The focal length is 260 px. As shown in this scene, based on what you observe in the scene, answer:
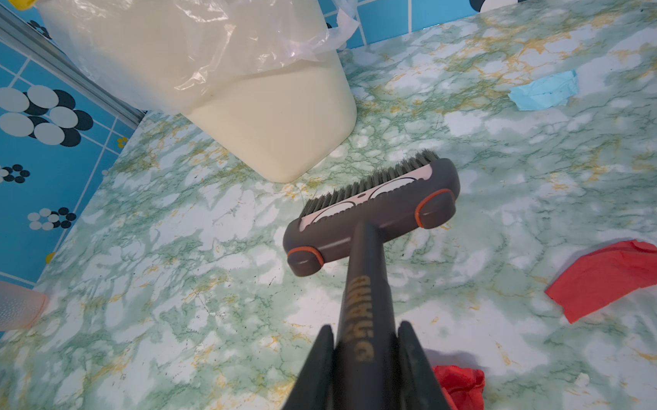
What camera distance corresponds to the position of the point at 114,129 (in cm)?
78.1

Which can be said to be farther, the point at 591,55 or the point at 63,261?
the point at 63,261

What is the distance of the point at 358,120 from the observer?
15.78 inches

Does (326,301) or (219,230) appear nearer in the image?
(326,301)

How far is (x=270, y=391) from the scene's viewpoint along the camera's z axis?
0.941 ft

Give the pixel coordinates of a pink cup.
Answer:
[3,306]

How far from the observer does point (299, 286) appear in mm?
322

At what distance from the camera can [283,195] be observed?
1.314 ft

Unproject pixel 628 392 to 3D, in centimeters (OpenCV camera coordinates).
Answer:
(21.4, 12.7, 16.5)

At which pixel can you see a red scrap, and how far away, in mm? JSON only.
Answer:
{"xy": [610, 278], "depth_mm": 185}

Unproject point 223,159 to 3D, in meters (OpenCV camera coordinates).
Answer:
(-0.192, -0.083, 0.511)

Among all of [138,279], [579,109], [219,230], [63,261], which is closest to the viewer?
[579,109]

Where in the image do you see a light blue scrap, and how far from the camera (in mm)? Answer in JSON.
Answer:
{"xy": [542, 93], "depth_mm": 268}

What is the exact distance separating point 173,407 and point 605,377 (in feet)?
1.377

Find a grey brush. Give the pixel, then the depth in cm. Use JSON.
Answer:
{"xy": [370, 210], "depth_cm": 15.4}

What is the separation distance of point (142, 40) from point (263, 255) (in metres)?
0.246

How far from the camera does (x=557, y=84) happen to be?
263 mm

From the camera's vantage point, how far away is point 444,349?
22.9 cm

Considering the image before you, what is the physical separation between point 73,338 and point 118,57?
0.445 m

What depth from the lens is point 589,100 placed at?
0.838ft

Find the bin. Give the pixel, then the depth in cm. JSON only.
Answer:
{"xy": [270, 106], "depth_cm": 29.3}

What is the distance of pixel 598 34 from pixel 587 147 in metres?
0.177
